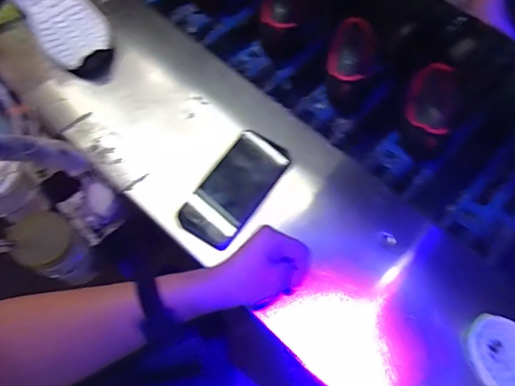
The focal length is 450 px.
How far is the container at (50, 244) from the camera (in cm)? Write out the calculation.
Edge pixels: (5, 229), (96, 275)
Physical size ~ 13.8 cm
Size in the image = sqrt((96 - 5)**2 + (275 - 229)**2) = 102 px
Depth = focal length * physical size / size in the image = 450 * 13.8 / 102 = 60.9 cm
